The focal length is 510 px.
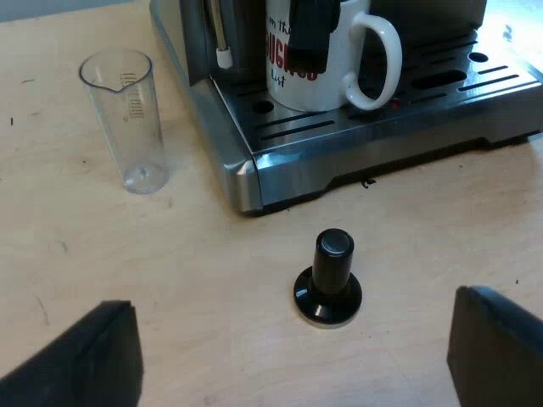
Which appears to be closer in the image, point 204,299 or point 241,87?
point 204,299

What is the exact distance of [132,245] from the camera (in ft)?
1.337

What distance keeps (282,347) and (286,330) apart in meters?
0.013

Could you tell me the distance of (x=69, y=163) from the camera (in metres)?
0.467

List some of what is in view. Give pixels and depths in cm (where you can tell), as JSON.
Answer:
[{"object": "tamper", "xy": [329, 275], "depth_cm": 33.6}, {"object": "clear measuring glass", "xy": [127, 119]}, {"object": "espresso machine", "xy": [382, 157], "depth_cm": 43.5}, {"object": "thin metal wand", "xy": [221, 34], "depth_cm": 41.3}, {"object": "mug", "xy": [349, 71], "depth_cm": 41.4}]

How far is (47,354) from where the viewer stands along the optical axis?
9.1 centimetres

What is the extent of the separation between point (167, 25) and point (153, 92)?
0.481 ft

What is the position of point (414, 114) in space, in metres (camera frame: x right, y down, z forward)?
(0.114, -0.086, 0.435)

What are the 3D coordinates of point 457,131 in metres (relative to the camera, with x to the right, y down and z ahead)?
(0.157, -0.074, 0.452)

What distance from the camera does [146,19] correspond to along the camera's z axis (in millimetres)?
637

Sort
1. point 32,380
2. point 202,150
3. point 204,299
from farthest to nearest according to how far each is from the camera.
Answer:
1. point 202,150
2. point 204,299
3. point 32,380

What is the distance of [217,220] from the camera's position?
1.398 feet

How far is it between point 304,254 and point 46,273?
195 mm

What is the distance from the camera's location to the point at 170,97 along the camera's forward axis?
0.536 meters

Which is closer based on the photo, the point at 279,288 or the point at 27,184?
the point at 279,288

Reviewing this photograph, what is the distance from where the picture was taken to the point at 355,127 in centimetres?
42.2

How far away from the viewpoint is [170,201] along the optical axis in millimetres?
440

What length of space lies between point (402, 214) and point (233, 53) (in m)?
0.198
